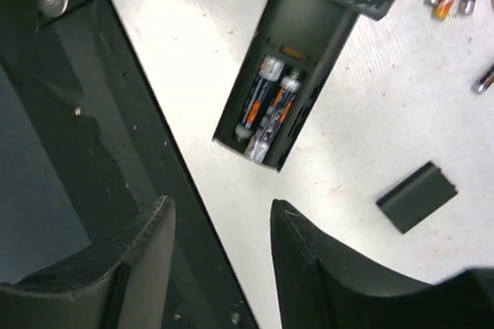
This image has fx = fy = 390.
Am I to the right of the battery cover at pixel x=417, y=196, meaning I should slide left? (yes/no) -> No.
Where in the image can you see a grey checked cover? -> No grey checked cover in view.
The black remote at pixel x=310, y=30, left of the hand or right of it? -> Right.
